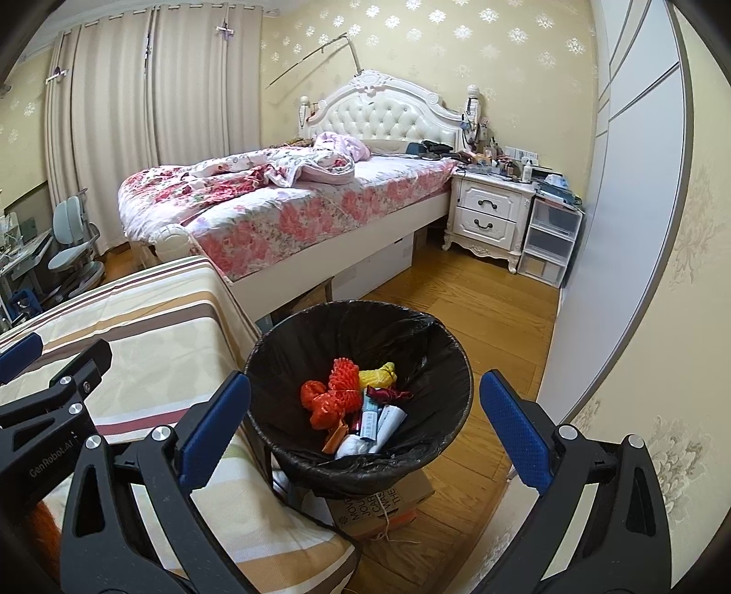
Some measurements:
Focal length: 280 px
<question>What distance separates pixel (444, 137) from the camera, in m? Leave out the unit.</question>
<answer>1.823</answer>
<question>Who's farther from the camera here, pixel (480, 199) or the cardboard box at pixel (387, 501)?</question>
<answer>pixel (480, 199)</answer>
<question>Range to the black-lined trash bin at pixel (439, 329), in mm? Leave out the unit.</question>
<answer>370</answer>
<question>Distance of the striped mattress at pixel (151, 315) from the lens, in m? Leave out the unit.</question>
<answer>0.273</answer>
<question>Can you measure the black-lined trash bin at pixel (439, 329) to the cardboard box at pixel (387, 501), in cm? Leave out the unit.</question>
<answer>31.5</answer>
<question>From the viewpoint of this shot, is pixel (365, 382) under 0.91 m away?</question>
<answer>yes</answer>
